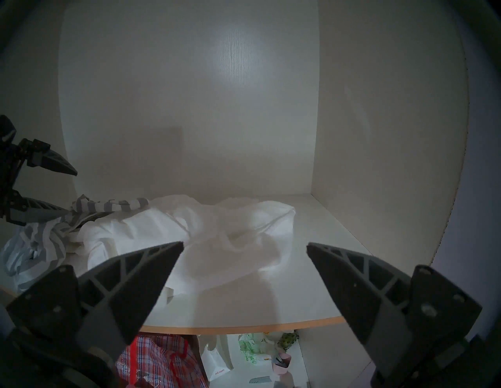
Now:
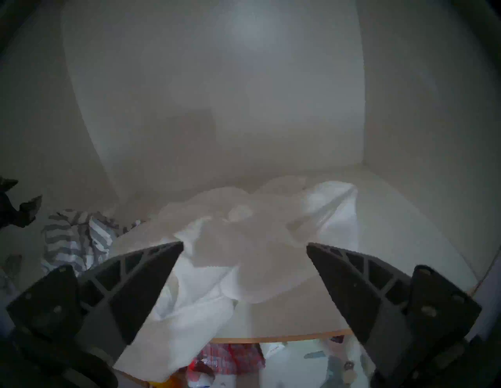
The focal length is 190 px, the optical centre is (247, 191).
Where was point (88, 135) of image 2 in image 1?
[61, 133]
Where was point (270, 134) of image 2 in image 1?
[231, 157]
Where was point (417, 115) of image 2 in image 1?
[353, 151]
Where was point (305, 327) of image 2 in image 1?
[229, 321]
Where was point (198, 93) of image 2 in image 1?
[171, 111]
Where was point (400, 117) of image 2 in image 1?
[340, 153]
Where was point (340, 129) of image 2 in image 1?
[292, 161]
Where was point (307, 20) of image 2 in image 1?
[274, 64]
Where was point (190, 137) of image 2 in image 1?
[157, 149]
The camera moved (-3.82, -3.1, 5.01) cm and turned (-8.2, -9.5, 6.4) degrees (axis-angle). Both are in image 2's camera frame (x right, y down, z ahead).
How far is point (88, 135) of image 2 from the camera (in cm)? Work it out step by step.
In image 1: (61, 133)
Lens distortion: too large to triangulate
Depth by eye ≈ 62.0 cm
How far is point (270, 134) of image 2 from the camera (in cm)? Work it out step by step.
In image 1: (231, 157)
Lens distortion: small
With the camera's turn undone = (231, 157) rotated by (8.2, 9.5, -6.4) degrees = (257, 128)
Shift in x = 257 − 270 = -13 px
Pixels from centre = 257 − 247 = 10 px
Depth = (focal length × move right − pixels from centre × move ahead) ÷ shift = (190 × (-3.82) − 10 × 5.01) ÷ (-13) = (-725.8 − 50.1) ÷ (-13) = -775.9 ÷ (-13) = 59.7 cm
